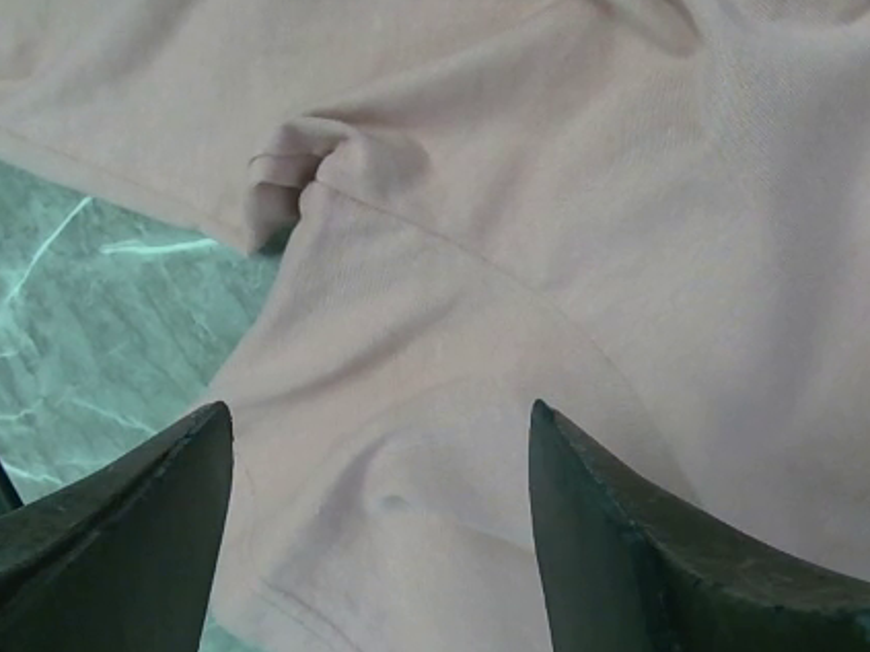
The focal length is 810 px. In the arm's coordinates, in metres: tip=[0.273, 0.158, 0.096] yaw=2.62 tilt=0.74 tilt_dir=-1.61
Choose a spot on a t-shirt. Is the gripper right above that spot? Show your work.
T-shirt: pixel (642, 132)
Spot straight below the gripper: (507, 328)
Offset right in the image ~ 0.033 m
Offset up in the image ~ 0.053 m
Image right, in the arm's axes = (cos(yaw), sin(yaw)) = (cos(2.62), sin(2.62)) = (-0.867, 0.498)
Image up, in the arm's axes = (-sin(yaw), cos(yaw)) = (-0.498, -0.867)
Move = offset right * image right + offset up * image up = 0.033 * (-0.867, 0.498) + 0.053 * (-0.498, -0.867) = (-0.055, -0.030) m
New position = tip + move = (0.273, 0.158) + (-0.055, -0.030) = (0.218, 0.128) m
Length of the move = sqrt((-0.055)**2 + (-0.030)**2) = 0.063 m
Lined up (within 0.02 m)? 0.063 >= 0.02, so no
